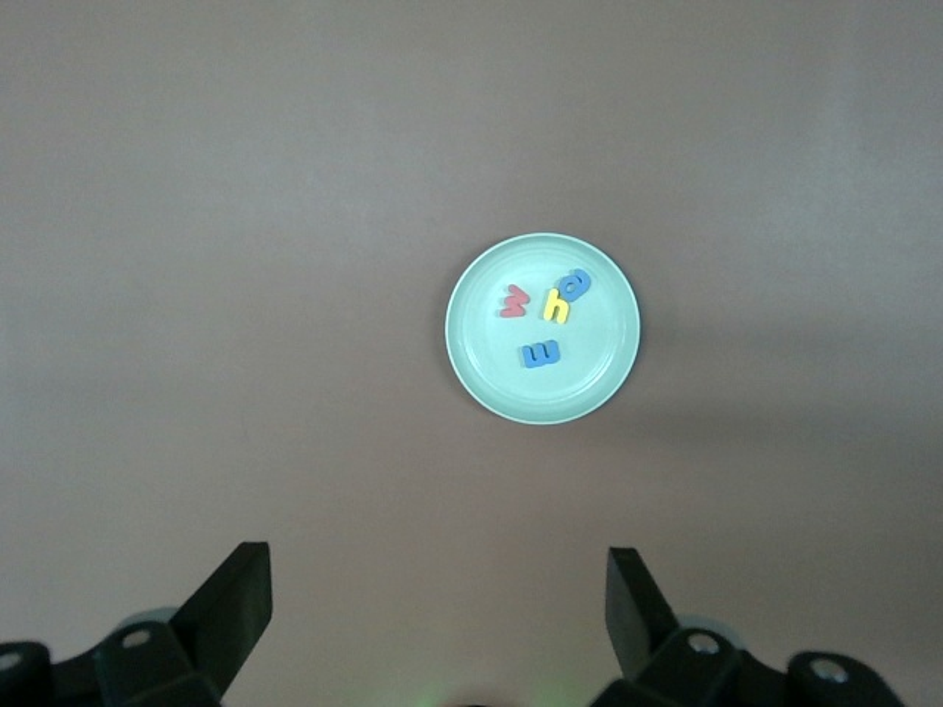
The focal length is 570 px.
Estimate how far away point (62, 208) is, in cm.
62.6
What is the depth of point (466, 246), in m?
0.605
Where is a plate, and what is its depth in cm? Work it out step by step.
Pixel: (541, 315)
Edges: (445, 328), (640, 328)
Size in pixels = 640 - 445 = 195 px
True size: about 20.0 cm
Distance = focal length * true size / size in pixels = 570 * 20.0 / 195 = 58.5 cm
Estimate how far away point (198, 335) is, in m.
0.643
